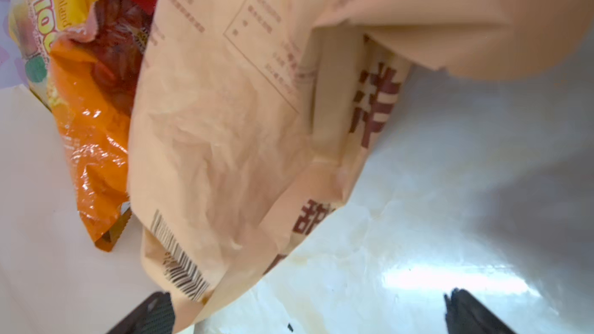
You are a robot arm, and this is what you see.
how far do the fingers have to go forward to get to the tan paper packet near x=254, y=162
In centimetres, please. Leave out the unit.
3.8
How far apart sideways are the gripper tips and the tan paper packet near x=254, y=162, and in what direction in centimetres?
2.0 to the left
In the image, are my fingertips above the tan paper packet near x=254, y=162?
no
